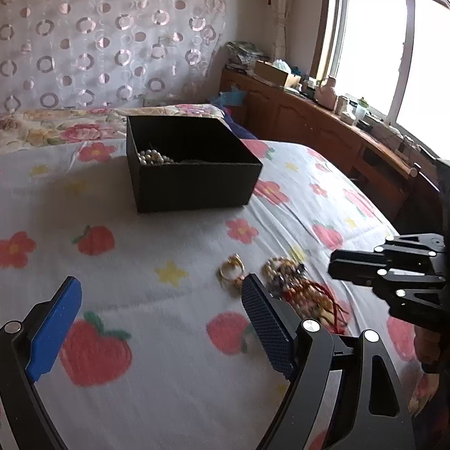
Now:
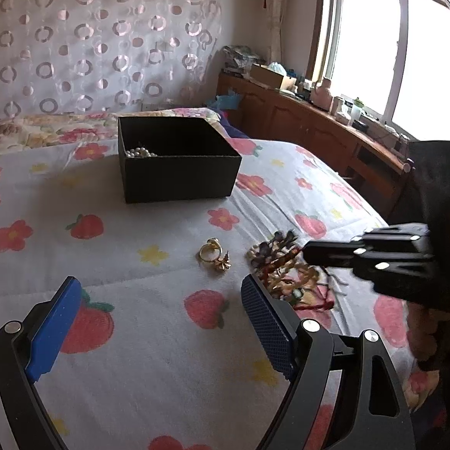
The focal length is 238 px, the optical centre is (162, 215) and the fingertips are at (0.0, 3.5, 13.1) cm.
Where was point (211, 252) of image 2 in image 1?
[232, 270]
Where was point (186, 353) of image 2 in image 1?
[210, 383]
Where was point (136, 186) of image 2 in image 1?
[150, 194]
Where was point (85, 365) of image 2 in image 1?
[102, 399]
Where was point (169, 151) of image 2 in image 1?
[184, 155]
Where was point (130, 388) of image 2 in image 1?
[152, 423]
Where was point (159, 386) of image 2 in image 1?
[182, 419]
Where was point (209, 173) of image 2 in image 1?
[228, 181]
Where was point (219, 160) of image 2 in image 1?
[241, 168]
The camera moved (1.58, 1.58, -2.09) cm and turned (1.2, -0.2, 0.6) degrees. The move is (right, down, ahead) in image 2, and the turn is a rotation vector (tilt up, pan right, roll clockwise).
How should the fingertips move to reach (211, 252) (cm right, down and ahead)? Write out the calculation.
Match in image 1: (232, 270)
Lens distortion: too large to triangulate
Estimated depth ≈ 21.0 cm
Right of the camera ≈ 4.5 cm
Down from the camera ≈ 3.4 cm
From the fingertips = (right, down, depth) - fingertips = (4.5, 3.4, 21.0) - (0.0, 3.5, 13.1) = (4.5, -0.1, 7.9) cm
Between the fingers? no
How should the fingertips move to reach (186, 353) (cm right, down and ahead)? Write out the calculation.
Match in image 1: (210, 383)
Lens distortion: too large to triangulate
Estimated depth ≈ 14.0 cm
Right of the camera ≈ 1.6 cm
Down from the camera ≈ 9.4 cm
From the fingertips = (right, down, depth) - fingertips = (1.6, 9.4, 14.0) - (0.0, 3.5, 13.1) = (1.6, 5.9, 0.9) cm
Between the fingers? no
